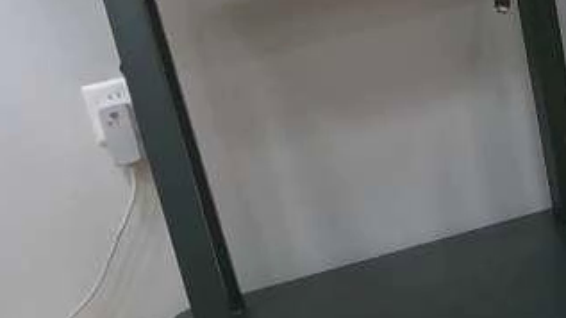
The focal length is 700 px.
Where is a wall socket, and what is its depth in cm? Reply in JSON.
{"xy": [104, 99], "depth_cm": 101.1}
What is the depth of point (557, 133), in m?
1.014
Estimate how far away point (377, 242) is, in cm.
112.7
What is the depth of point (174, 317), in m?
1.113
